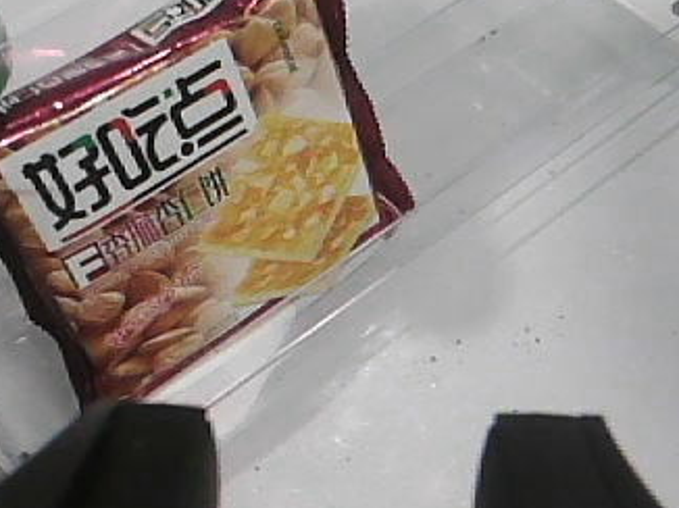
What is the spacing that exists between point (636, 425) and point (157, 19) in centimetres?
21.9

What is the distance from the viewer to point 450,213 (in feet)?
1.41

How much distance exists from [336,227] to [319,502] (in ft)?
0.33

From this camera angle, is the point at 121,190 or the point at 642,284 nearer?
the point at 121,190

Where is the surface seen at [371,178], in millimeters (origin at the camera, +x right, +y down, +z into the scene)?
(12, -29, 389)

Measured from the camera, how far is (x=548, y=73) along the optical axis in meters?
0.47

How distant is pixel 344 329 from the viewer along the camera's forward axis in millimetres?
401

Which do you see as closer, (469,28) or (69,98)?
(69,98)

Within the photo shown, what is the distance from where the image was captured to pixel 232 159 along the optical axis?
338 millimetres

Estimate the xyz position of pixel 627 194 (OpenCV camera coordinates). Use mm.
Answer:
(122, -25, 430)

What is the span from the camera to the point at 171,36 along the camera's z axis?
1.048 feet

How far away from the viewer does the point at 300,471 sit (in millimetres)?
370

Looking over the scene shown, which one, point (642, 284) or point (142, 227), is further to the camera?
point (642, 284)

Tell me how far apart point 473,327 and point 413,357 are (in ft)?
0.09

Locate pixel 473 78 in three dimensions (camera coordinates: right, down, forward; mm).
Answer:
(63, -82, 474)

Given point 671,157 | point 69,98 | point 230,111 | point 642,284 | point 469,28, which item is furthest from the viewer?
point 469,28

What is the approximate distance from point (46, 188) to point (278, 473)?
0.14 metres

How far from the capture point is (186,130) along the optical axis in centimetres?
32.4

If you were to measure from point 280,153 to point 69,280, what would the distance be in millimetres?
82

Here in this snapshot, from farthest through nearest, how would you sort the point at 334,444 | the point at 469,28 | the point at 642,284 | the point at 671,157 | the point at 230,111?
1. the point at 469,28
2. the point at 671,157
3. the point at 642,284
4. the point at 334,444
5. the point at 230,111

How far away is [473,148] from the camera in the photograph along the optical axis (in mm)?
450

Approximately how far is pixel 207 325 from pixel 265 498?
0.07 meters

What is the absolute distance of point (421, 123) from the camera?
1.510ft
